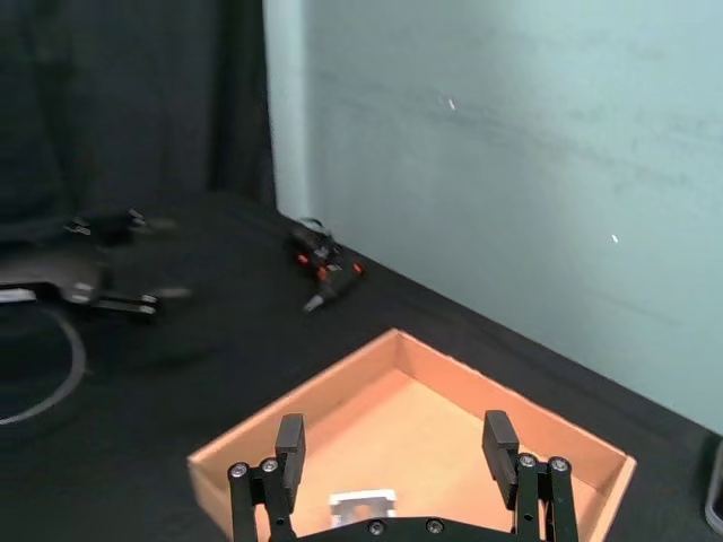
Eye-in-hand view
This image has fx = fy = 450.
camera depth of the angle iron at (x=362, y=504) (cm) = 25.1
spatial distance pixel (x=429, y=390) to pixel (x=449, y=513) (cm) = 11.4
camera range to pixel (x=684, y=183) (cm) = 55.4
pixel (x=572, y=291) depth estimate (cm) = 70.4
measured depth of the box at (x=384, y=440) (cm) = 33.6
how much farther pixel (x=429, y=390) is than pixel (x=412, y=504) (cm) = 9.6
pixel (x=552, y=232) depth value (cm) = 69.9
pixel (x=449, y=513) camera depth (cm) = 28.8
